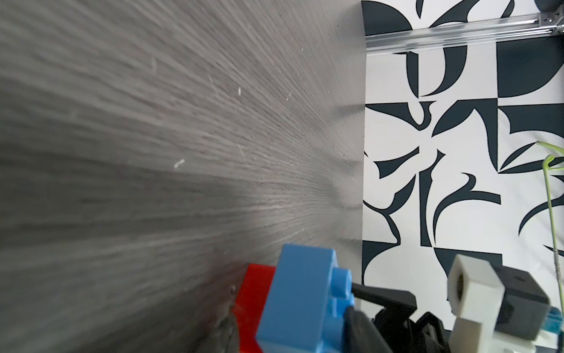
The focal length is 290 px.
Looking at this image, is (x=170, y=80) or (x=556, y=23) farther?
(x=556, y=23)

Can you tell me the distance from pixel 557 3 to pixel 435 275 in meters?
0.60

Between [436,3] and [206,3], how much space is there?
704 millimetres

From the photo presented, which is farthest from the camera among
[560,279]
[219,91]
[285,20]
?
[560,279]

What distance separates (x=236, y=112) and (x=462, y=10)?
74.5 cm

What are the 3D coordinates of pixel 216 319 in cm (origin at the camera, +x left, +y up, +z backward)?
(2.2, -4.6, -10.0)

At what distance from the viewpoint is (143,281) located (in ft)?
0.23

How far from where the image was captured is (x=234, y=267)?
111mm

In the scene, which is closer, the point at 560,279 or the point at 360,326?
the point at 360,326

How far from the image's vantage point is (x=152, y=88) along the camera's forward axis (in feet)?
0.22

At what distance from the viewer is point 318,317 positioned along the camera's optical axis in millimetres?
82

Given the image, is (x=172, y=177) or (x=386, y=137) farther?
(x=386, y=137)

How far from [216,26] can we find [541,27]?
82.7cm

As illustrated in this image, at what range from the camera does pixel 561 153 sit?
58.0 cm

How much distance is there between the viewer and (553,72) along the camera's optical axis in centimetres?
60.9

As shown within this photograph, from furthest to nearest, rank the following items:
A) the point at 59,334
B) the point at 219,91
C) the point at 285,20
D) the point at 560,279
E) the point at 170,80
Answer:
the point at 560,279
the point at 285,20
the point at 219,91
the point at 170,80
the point at 59,334

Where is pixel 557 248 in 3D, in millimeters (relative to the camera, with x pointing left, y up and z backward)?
(-557, -136, -570)

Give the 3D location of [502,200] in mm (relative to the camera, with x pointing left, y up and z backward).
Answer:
(-480, -48, -614)

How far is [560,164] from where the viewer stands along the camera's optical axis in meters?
0.58

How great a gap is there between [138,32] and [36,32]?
0.070 ft

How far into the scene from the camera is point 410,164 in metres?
0.69

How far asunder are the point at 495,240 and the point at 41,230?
762mm

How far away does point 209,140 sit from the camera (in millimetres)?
91
